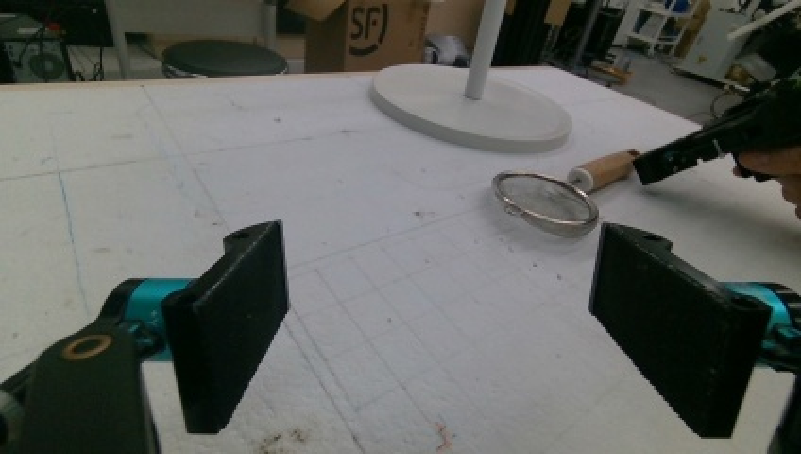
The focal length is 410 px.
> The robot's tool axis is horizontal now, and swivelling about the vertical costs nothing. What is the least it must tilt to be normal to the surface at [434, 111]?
roughly 88°
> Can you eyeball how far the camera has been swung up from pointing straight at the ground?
roughly 56°
